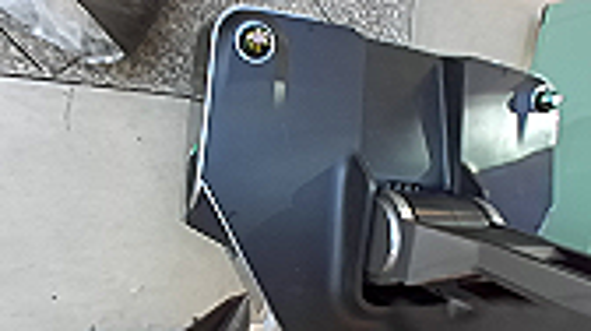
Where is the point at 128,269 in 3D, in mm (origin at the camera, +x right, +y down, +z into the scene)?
(-341, 210, 652)

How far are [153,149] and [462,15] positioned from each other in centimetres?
87.4

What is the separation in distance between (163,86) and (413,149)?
49.0 centimetres

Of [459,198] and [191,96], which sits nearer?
[459,198]

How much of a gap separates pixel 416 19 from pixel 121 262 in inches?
35.64

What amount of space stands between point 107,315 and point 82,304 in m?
0.051

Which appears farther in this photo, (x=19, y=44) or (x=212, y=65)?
(x=19, y=44)

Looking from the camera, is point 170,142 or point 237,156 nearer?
point 237,156

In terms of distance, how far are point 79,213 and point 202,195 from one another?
375mm

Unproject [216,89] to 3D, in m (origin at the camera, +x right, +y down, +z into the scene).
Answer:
(-0.102, -0.099, 0.413)

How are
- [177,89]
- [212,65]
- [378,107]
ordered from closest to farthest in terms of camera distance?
[212,65], [378,107], [177,89]

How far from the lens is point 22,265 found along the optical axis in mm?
602

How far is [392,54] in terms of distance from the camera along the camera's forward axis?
55.5cm

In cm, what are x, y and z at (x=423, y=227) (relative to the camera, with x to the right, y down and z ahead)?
(14.7, 6.9, 36.5)

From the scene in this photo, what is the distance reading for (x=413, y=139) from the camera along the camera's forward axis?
0.553 meters

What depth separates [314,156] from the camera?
445 millimetres

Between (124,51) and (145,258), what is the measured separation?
1.353 feet

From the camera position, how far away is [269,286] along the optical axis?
16.14 inches

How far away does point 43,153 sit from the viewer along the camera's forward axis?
1.952ft

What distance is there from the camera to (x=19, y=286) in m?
0.603

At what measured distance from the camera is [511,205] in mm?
584

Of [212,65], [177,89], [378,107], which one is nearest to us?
[212,65]

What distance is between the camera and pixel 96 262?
0.636 metres
